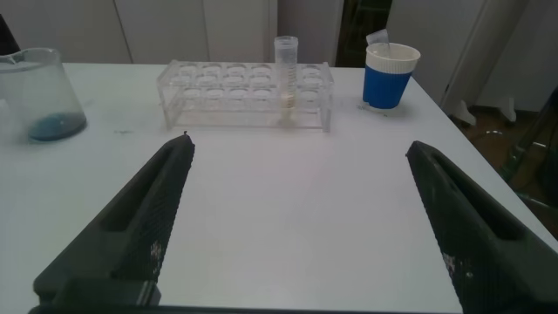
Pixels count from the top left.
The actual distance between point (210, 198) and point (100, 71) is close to 44.5 cm.
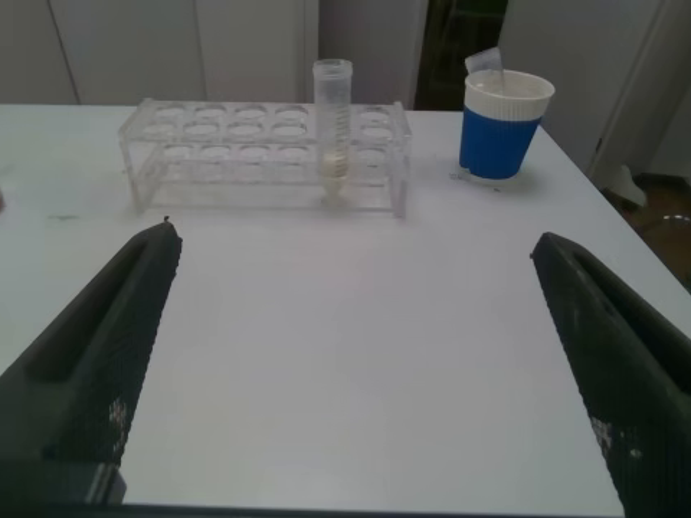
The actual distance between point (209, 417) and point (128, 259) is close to 18.0 cm.
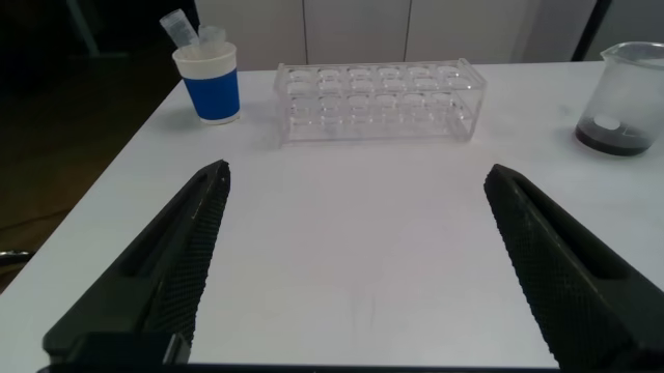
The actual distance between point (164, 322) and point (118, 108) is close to 253.2 cm.
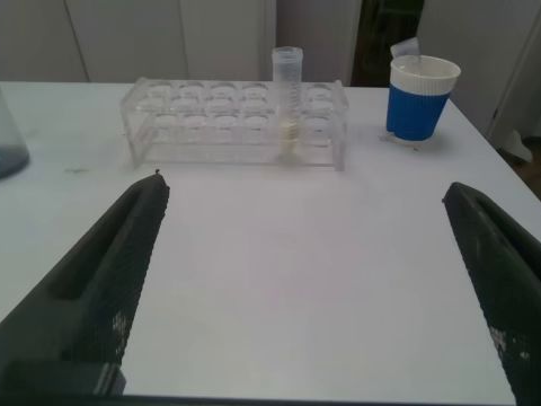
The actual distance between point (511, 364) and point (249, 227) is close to 26.8 cm.
